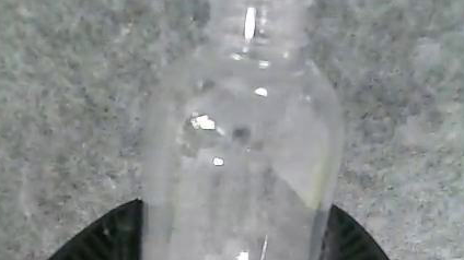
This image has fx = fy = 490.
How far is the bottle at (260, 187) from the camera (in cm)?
14.8
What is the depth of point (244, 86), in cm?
13.1
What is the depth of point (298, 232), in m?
0.146
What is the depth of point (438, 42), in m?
0.141
